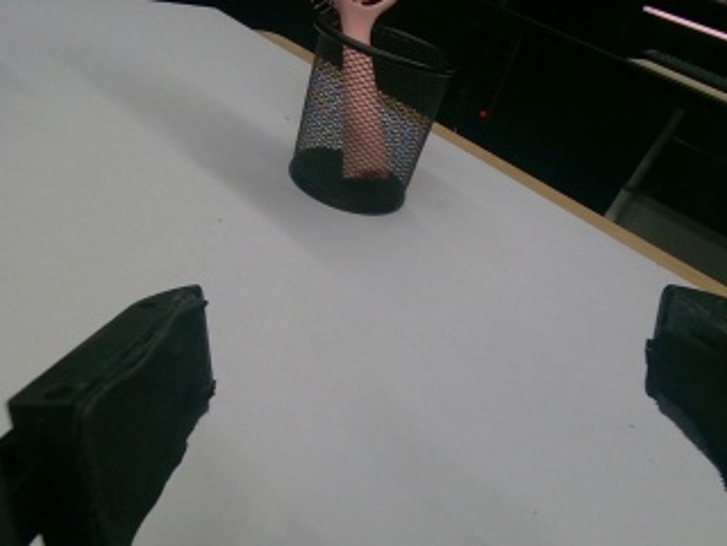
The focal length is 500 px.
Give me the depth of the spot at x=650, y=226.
Estimated at 1.547 m.
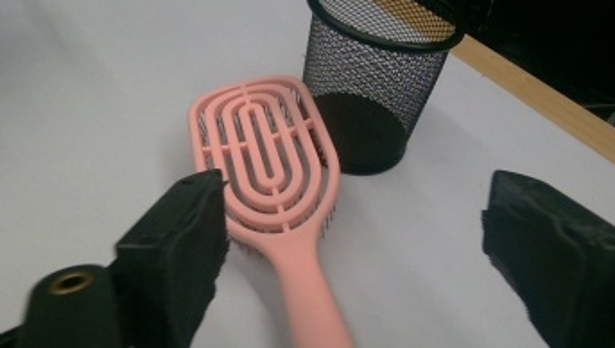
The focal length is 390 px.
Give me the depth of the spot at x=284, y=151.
Estimated at 0.225 m.
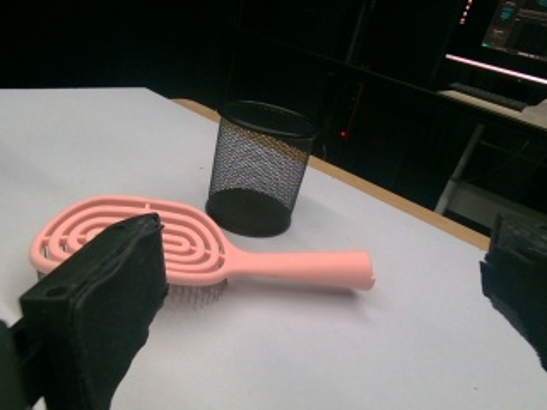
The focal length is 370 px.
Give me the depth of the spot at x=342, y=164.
Estimated at 2.066 m.
